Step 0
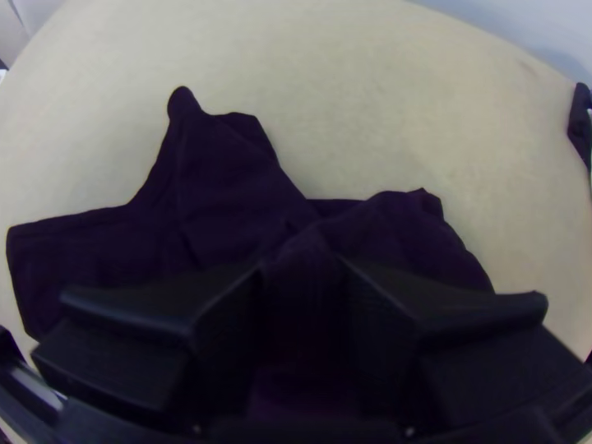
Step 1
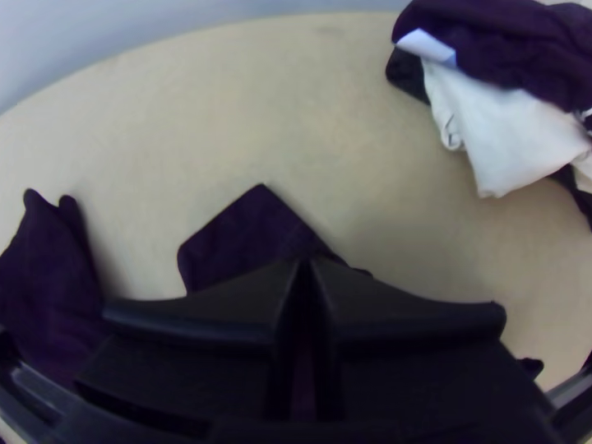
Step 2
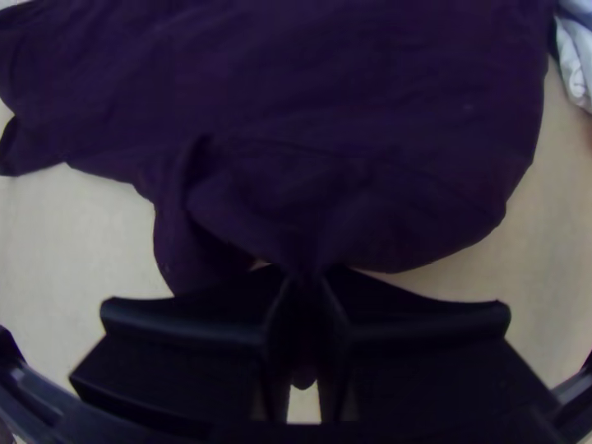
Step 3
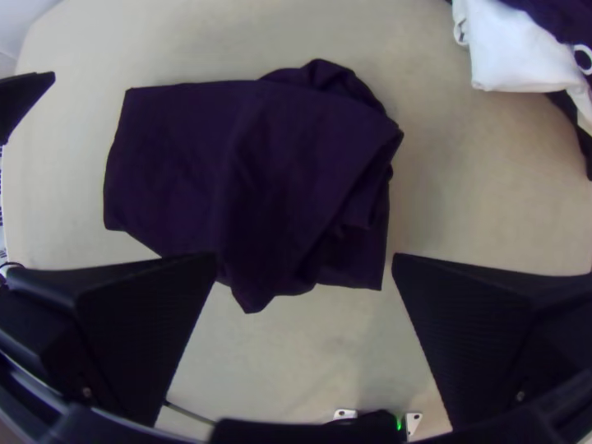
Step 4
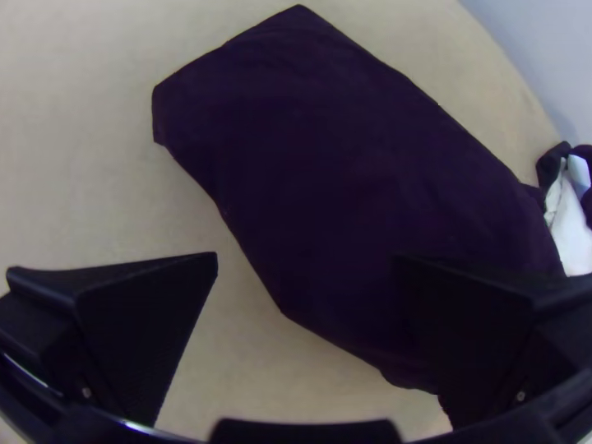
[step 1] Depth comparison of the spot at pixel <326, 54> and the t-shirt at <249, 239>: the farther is the spot at pixel <326, 54>.
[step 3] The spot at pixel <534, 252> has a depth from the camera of 23 centimeters.
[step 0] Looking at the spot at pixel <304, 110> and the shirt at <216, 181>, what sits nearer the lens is the shirt at <216, 181>.
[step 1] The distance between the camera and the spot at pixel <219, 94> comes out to 25 centimeters.
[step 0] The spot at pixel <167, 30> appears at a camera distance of 25 centimeters.
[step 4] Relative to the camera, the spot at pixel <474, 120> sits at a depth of 25 centimeters.
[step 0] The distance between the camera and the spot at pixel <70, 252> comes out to 16 centimeters.
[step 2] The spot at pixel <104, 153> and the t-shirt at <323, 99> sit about 16 centimeters from each other.
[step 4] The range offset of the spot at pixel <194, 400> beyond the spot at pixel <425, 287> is 9 centimeters.
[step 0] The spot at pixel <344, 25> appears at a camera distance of 24 centimeters.
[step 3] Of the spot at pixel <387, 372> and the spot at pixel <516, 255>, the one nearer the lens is the spot at pixel <516, 255>.
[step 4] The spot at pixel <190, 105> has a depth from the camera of 17 centimeters.
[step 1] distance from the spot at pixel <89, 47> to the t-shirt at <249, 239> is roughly 42 centimeters
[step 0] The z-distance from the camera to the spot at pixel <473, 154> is 20 centimeters.
